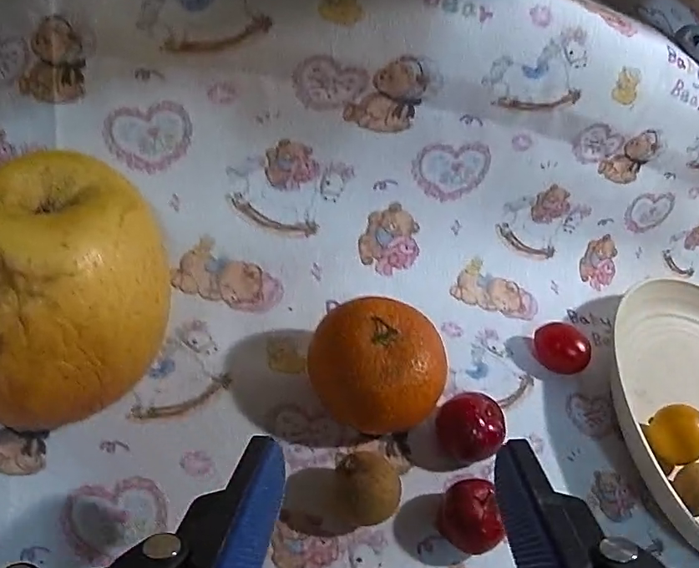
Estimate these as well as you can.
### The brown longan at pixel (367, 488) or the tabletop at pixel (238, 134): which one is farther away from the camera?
the tabletop

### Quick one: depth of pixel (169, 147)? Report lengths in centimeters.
19.5cm

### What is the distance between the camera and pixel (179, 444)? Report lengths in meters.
0.164m

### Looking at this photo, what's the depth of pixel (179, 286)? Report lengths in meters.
0.213m

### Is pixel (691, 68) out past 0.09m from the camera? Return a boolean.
true

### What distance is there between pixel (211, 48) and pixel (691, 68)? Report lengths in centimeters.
21.9cm

